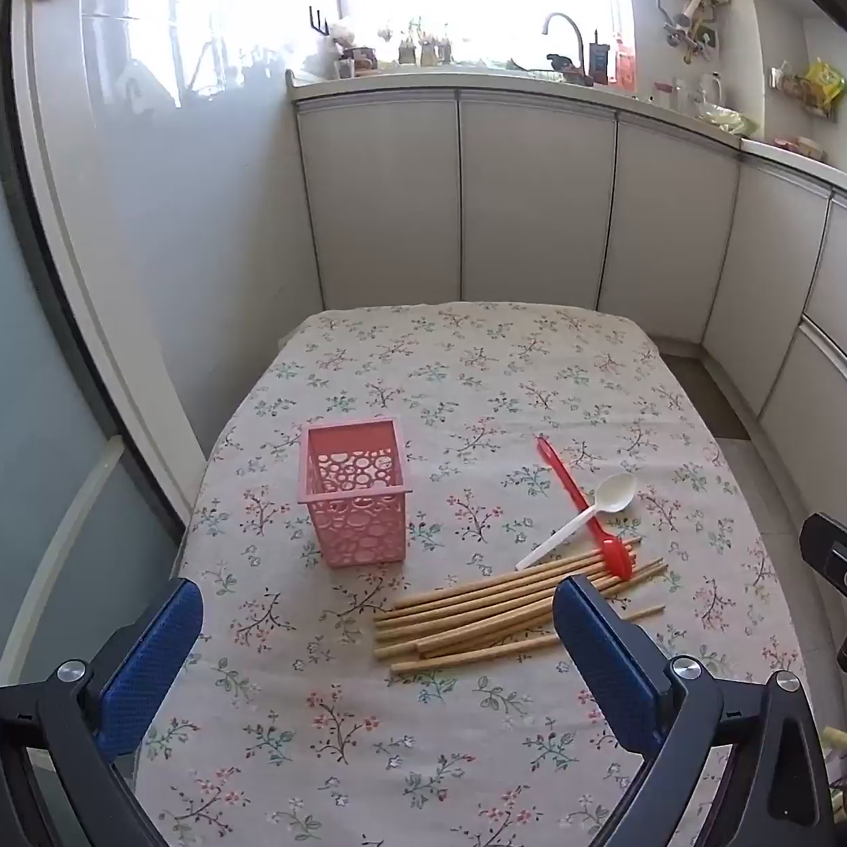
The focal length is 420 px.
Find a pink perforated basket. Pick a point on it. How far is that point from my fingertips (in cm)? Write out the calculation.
Where the fingertips would meet: pixel (379, 569), depth: about 13.1 cm
Pink perforated basket: pixel (360, 520), depth: about 31.0 cm
Forward = object depth - fingertip depth = 31.0 - 13.1 = 17.9 cm
Right of the fingertips: about -1.4 cm
Down from the fingertips: about 1.0 cm
Distance = sqrt(forward^2 + right^2 + down^2) = sqrt(17.9^2 + (-1.4)^2 + 1.0^2) = 18.0 cm
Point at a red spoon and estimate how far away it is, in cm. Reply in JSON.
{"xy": [618, 563], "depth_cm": 31.8}
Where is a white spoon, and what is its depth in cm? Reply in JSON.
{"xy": [615, 492], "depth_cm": 37.8}
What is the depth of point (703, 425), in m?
0.447
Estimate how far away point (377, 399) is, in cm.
52.1
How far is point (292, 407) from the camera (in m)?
0.517
